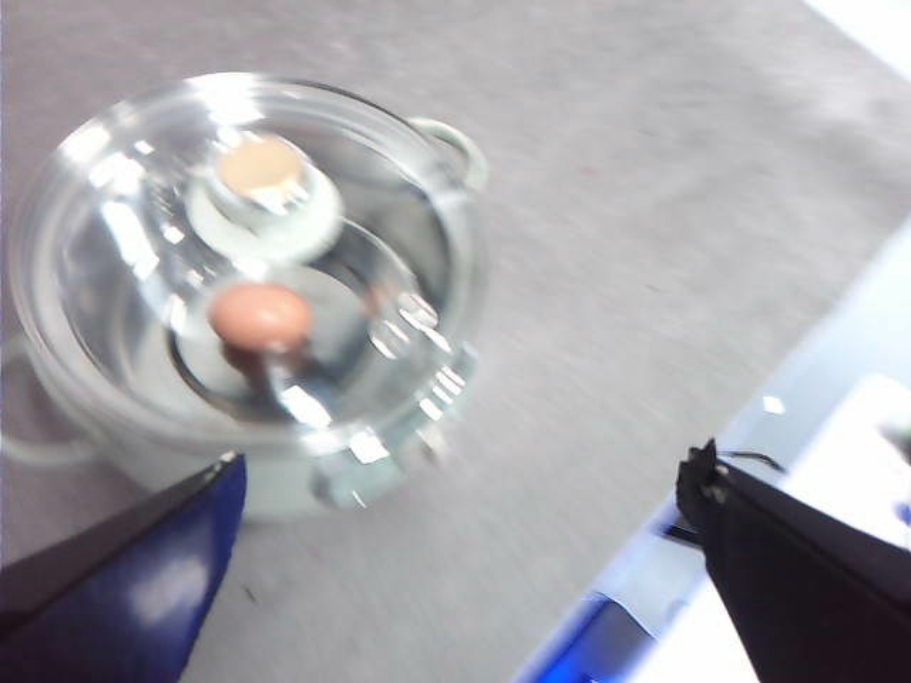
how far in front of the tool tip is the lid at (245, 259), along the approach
Roughly 19.0 centimeters

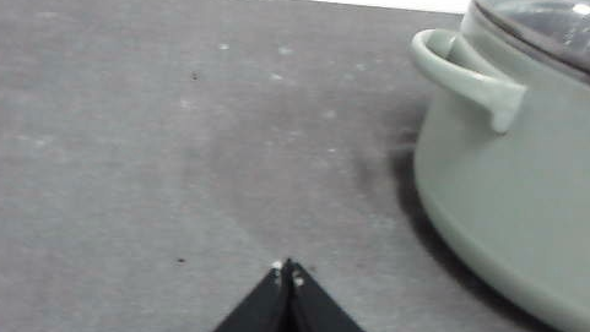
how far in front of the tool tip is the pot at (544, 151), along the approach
Roughly 12.0 centimeters

